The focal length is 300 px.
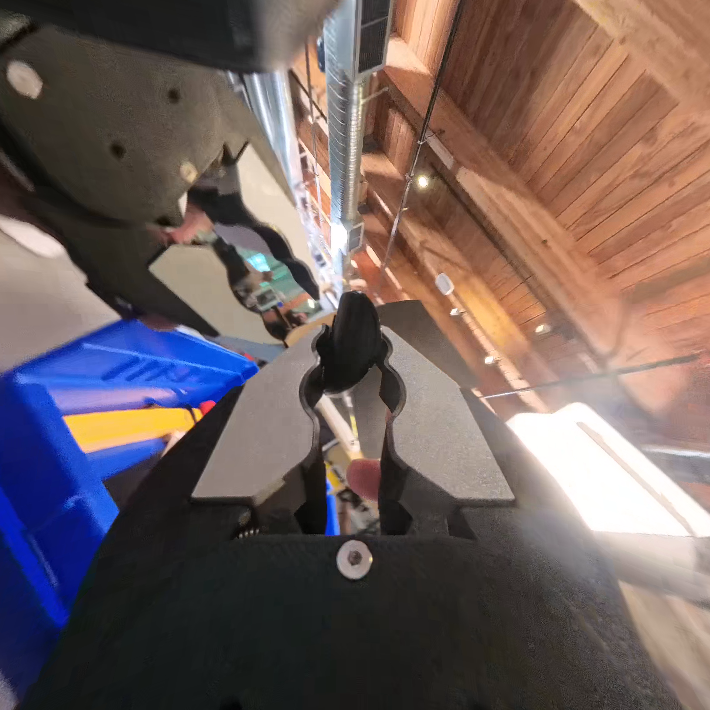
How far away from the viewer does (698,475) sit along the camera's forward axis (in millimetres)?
1752

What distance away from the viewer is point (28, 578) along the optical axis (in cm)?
13.9

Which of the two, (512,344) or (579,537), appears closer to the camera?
(579,537)

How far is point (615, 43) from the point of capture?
66.07 inches

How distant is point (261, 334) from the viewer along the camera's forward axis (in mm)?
162

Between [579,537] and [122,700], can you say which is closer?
[122,700]

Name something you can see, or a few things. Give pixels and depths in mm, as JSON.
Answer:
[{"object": "metal duct", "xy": [345, 161], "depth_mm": 3392}]

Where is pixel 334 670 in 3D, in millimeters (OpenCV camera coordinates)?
(-3, 42, 39)

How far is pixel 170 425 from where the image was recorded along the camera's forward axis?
0.289 metres

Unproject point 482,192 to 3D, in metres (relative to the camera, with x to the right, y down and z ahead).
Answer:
(1.095, -1.393, 2.554)

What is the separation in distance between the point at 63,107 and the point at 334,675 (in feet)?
0.469

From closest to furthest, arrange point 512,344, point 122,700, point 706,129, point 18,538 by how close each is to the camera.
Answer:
point 122,700 → point 18,538 → point 706,129 → point 512,344

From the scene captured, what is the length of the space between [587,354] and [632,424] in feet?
2.576

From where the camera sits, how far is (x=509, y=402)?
4358 millimetres

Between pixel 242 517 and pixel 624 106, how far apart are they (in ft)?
9.277

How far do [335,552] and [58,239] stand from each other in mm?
132

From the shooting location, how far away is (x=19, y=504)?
0.127 meters

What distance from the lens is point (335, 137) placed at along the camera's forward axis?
3196 mm
